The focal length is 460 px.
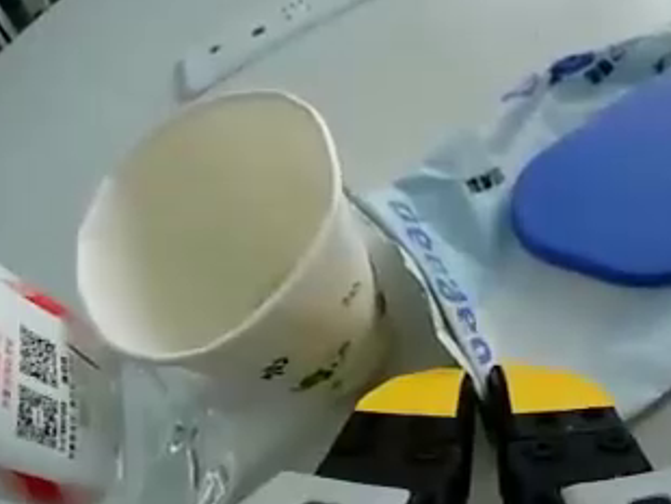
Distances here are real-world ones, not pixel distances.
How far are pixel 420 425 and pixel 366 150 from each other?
0.137 metres

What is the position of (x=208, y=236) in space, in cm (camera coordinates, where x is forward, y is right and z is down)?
(13.2, -3.8, -0.3)

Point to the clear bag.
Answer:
(581, 327)

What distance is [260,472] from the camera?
0.148 metres

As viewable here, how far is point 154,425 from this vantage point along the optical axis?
0.169 m

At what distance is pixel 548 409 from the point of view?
0.268ft

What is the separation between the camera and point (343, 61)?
0.234m

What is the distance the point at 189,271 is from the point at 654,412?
0.144m

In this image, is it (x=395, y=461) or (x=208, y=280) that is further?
(x=208, y=280)

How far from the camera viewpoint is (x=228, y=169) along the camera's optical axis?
123mm

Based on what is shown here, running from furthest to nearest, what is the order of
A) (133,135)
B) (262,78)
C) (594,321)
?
1. (133,135)
2. (262,78)
3. (594,321)

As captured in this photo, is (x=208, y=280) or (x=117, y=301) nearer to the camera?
(x=117, y=301)

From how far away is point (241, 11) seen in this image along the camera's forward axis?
31.1 cm

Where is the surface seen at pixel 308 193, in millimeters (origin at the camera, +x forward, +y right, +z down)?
(117, -7, -15)

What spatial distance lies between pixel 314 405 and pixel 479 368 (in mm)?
52

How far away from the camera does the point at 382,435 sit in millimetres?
84

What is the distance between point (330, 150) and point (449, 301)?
6.6 cm

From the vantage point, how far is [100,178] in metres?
0.267
